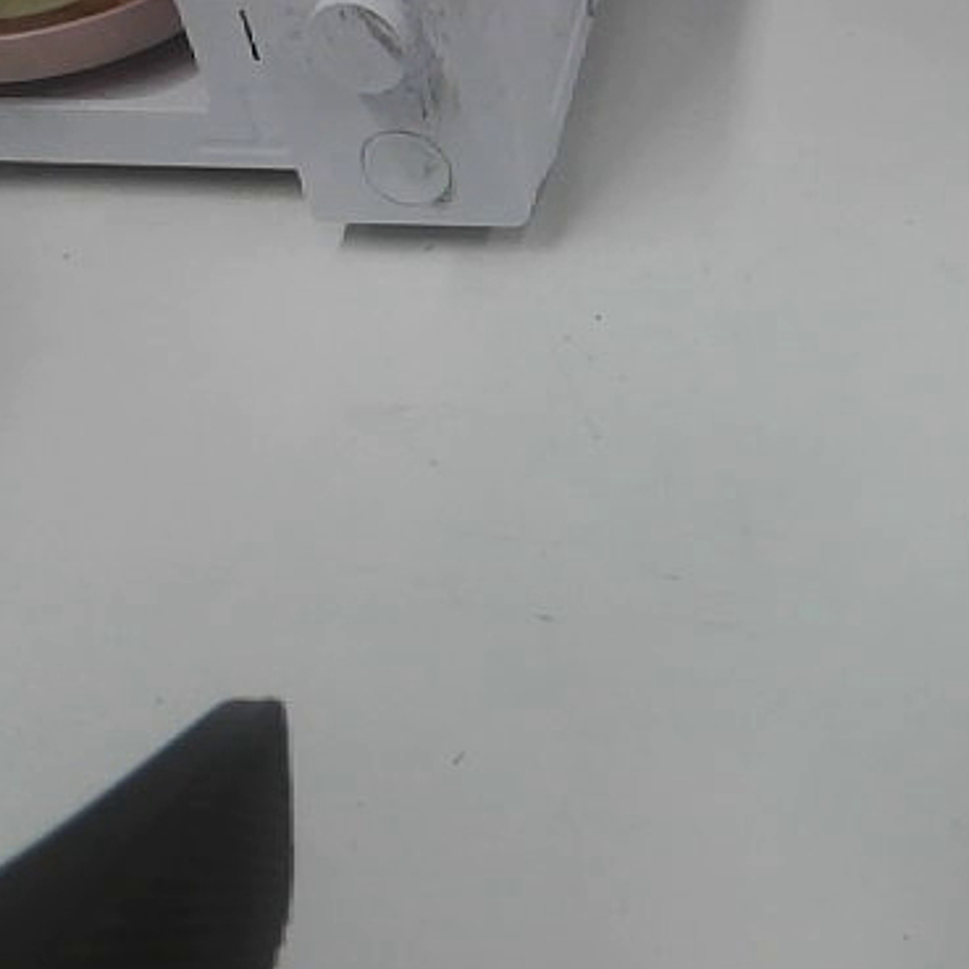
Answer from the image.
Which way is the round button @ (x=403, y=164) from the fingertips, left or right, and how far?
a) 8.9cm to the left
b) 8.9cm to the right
a)
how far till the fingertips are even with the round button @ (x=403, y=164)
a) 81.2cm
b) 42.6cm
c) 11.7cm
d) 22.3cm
b)
